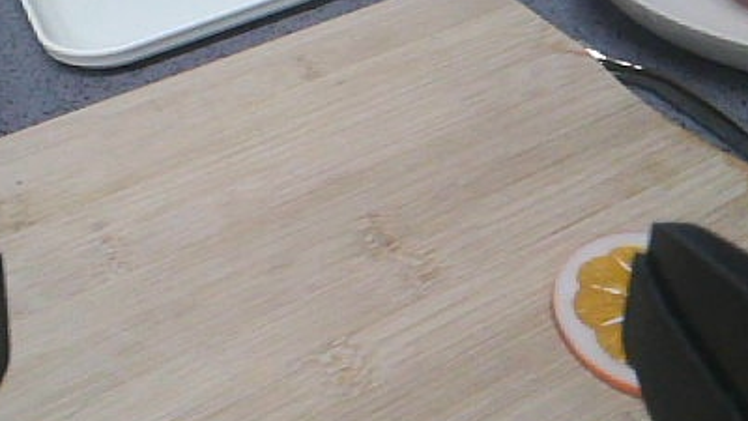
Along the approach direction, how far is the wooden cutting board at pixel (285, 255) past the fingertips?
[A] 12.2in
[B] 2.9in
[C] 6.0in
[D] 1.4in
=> C
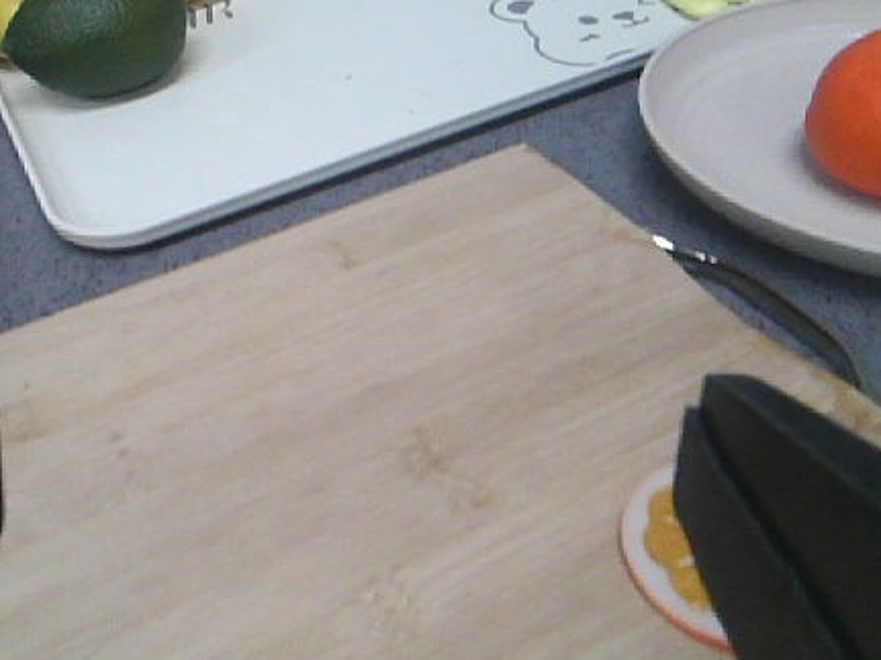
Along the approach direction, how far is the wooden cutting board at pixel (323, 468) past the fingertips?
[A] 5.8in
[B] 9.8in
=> A
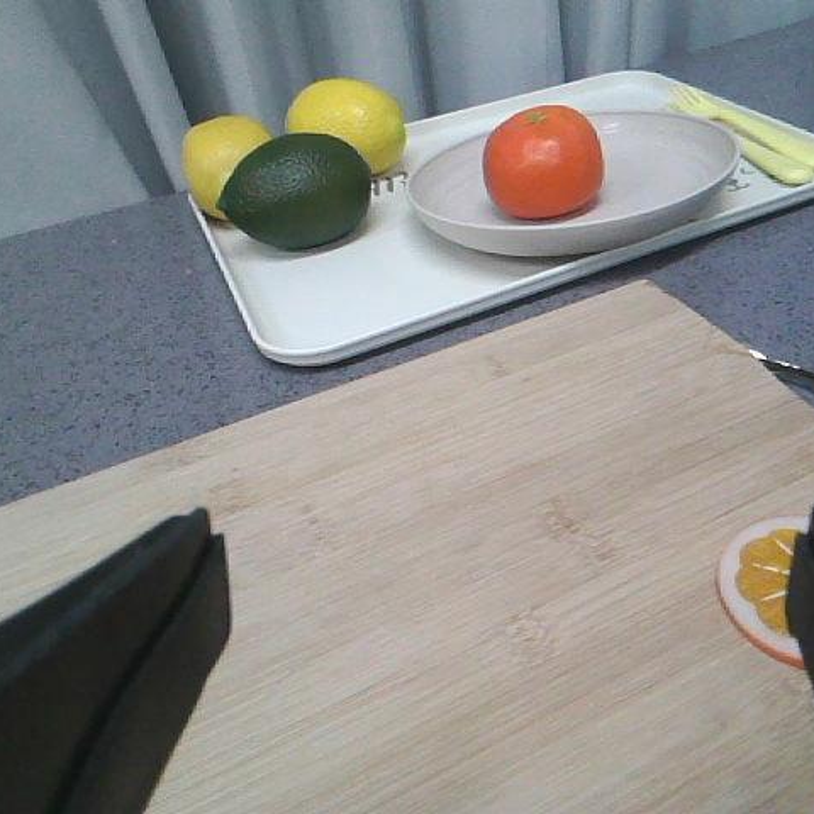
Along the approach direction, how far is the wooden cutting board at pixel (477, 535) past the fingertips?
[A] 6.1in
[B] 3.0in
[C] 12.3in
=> A
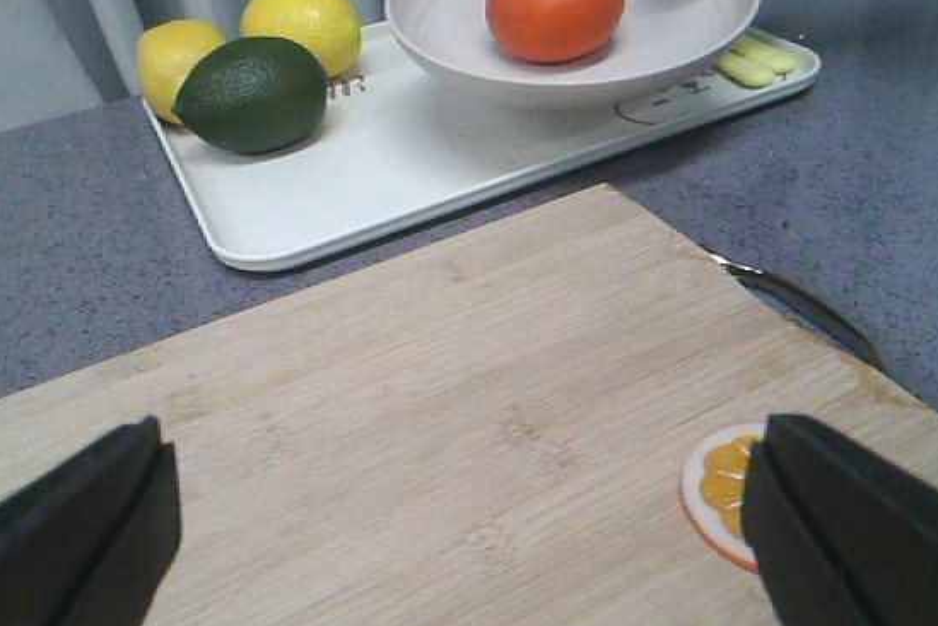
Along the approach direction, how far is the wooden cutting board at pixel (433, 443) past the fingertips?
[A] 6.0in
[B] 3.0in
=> A
